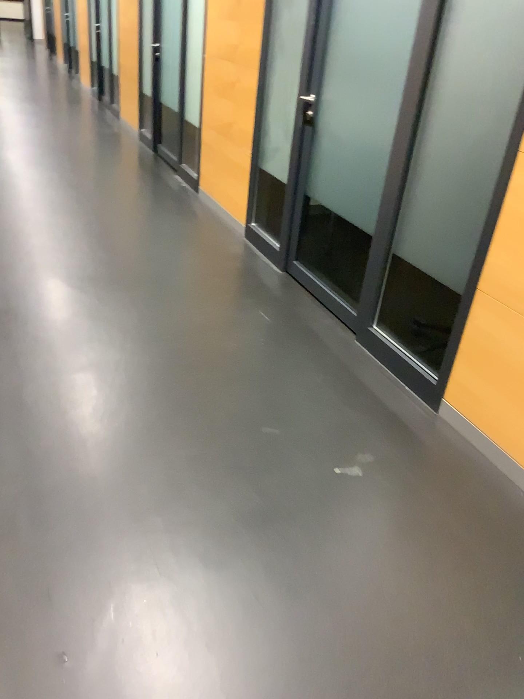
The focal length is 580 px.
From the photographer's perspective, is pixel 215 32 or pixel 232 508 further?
pixel 215 32

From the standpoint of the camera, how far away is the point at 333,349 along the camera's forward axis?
286cm

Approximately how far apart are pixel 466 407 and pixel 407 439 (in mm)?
280

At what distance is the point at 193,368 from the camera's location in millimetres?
2586

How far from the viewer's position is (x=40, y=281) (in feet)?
10.4

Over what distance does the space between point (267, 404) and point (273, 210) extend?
1.98m

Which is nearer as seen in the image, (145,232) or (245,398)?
(245,398)

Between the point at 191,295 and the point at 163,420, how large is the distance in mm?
1150

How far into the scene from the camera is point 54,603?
1.52 metres

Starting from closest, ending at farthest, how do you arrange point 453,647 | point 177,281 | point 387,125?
point 453,647
point 387,125
point 177,281

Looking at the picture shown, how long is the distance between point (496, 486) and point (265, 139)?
2787 millimetres

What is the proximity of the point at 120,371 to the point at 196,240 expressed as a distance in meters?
1.74

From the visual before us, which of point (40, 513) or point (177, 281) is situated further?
point (177, 281)

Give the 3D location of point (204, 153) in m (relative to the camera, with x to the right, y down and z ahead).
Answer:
(-0.43, -1.45, 4.46)

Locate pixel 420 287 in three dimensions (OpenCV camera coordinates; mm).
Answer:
(1006, -348, 3666)

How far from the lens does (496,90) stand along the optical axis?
2.02 m

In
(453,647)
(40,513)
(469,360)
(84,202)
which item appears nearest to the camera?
(453,647)

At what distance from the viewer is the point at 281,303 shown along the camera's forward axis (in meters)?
3.28

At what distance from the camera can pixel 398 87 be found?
8.30 feet

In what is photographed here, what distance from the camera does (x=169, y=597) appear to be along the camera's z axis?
1565mm

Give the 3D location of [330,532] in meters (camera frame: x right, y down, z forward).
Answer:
(0.22, 0.60, 1.83)

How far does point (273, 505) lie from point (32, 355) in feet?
4.24

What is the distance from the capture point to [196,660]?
1.42 metres
